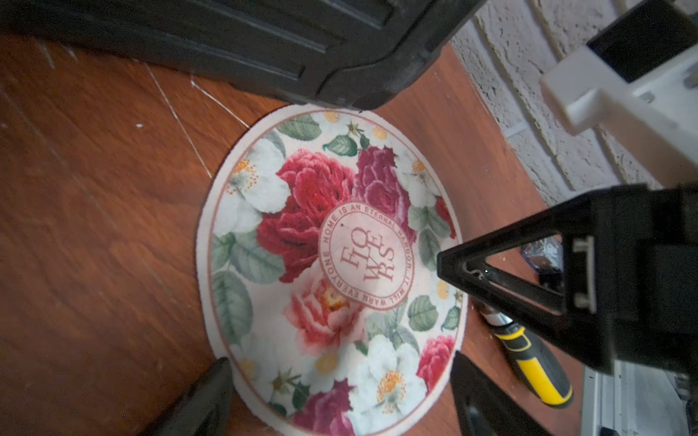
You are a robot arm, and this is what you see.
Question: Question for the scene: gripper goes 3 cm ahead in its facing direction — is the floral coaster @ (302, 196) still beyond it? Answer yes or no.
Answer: yes

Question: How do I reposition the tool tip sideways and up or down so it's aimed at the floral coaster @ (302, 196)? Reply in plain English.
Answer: Needs 2.3 cm left and 4.0 cm up to point at the floral coaster @ (302, 196).

